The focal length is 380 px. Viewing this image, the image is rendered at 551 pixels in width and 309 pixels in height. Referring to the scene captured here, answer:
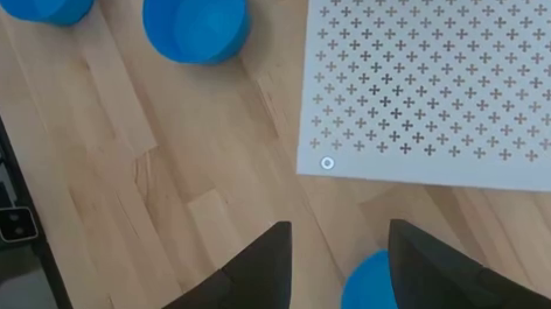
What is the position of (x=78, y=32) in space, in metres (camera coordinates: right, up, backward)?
(-0.251, 0.157, -0.509)

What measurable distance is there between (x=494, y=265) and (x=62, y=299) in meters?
0.51

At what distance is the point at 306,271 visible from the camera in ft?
1.33

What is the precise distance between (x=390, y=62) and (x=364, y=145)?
0.06 meters

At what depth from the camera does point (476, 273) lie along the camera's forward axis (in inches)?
2.65

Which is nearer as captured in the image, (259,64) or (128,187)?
(259,64)

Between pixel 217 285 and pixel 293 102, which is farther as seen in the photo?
pixel 293 102

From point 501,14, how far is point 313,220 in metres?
0.26

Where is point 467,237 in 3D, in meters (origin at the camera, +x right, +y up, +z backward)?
(0.193, -0.083, -0.358)

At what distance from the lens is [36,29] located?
0.53m

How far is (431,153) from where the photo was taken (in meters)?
0.25

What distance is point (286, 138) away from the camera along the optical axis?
1.379 ft

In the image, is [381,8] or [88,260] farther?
[88,260]

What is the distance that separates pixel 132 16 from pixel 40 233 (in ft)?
0.98

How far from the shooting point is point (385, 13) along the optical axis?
26.4cm

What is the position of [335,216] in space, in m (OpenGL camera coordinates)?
(0.065, -0.067, -0.399)

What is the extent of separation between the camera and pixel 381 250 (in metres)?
0.38

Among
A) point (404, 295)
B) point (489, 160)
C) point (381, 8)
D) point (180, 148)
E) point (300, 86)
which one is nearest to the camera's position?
point (404, 295)

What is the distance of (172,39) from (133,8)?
0.257 feet

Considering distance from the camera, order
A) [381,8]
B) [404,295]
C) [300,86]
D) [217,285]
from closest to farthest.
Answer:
[217,285], [404,295], [381,8], [300,86]

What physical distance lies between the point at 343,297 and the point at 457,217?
0.459ft

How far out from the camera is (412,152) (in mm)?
252

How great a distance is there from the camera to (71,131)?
1.651 feet
